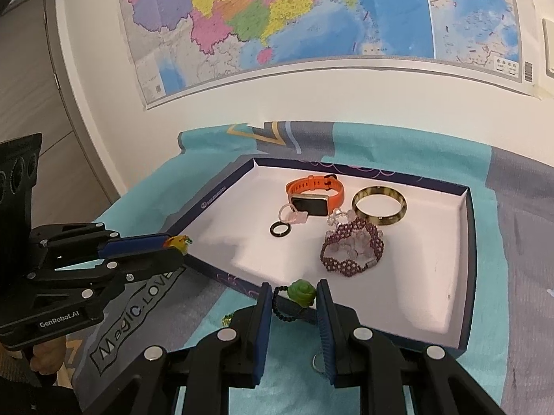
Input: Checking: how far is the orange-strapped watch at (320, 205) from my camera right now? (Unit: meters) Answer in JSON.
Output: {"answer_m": 0.254}
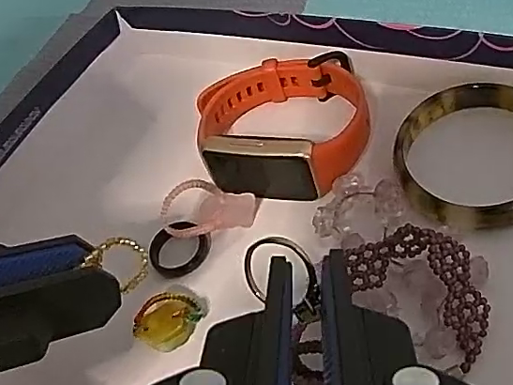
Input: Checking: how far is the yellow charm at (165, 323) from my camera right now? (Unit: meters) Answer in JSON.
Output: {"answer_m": 0.172}
